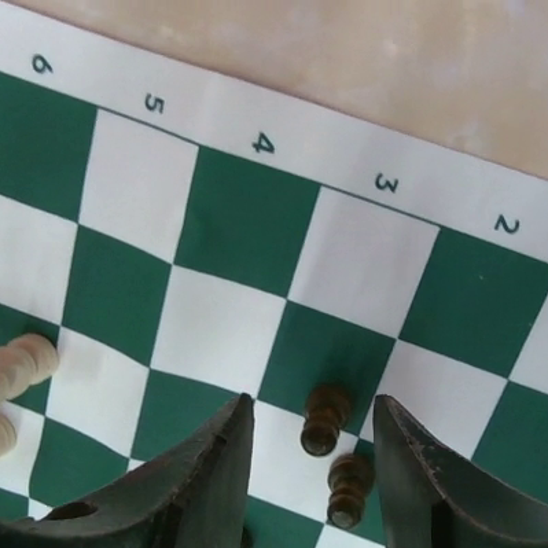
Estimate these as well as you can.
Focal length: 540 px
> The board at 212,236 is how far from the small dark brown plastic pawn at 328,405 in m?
0.064
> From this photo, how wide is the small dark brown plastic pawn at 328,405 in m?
0.012
